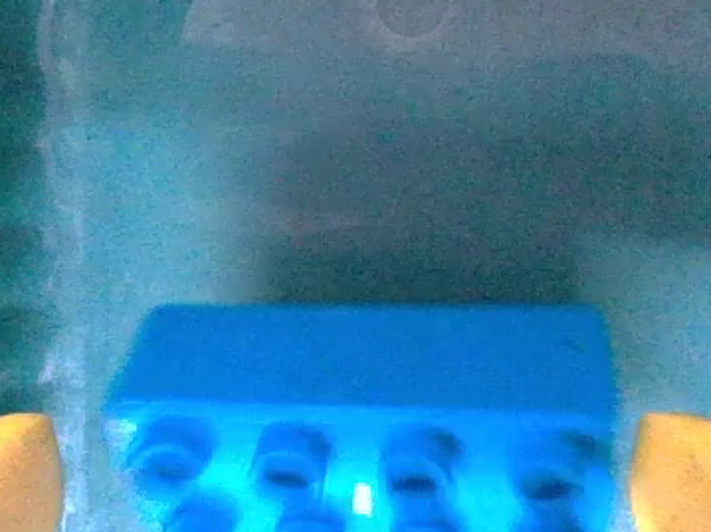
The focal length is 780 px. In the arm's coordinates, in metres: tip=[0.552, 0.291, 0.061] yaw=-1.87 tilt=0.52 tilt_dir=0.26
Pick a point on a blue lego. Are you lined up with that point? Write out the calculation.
Blue lego: pixel (424, 438)
Spot straight below the gripper: (363, 426)
Offset right in the image ≈ 0.008 m
Offset up in the image ≈ -0.002 m
Image right, in the arm's axes = (cos(yaw), sin(yaw)) = (cos(-1.87), sin(-1.87)) = (-0.295, -0.956)
Image up, in the arm's axes = (-sin(yaw), cos(yaw)) = (0.956, -0.295)
Move = offset right × image right + offset up × image up = 0.008 × (-0.295, -0.956) + (-0.002) × (0.956, -0.295) = (-0.004, -0.007) m
Target = tip + move = (0.552, 0.291) + (-0.004, -0.007) = (0.548, 0.284) m
Distance to move = √((-0.004)² + (-0.007)²) = 0.008 m
Lined up (within 0.02 m)? 0.008 < 0.02, so yes
